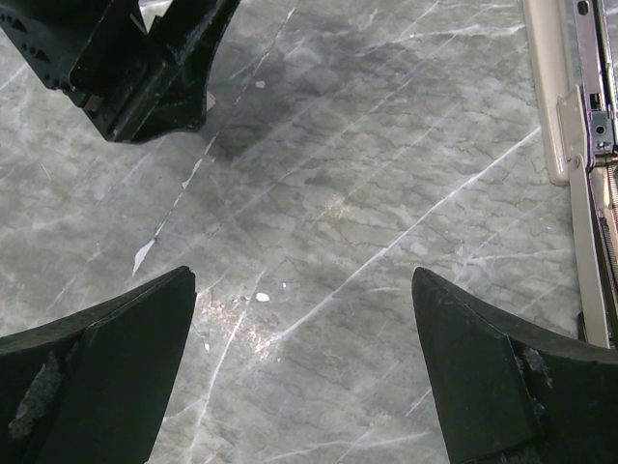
Depth to the slim white plastic stapler located at 552,87, please. Answer: 22.1 centimeters
Depth to the spot at 34,411, please. Answer: 6.7 centimeters
Depth to the spot at 434,310, please. Answer: 12.2 centimeters
Depth to the spot at 491,283, please. Answer: 21.5 centimeters
Depth to the spot at 322,134, please. Answer: 24.6 centimeters
Depth to the spot at 351,373, please. Answer: 21.8 centimeters
What distance is the spot at 118,88 from the camera at? Answer: 17.4 centimeters
Along the viewing direction, how far away is the spot at 585,149? Answer: 19.4 centimeters
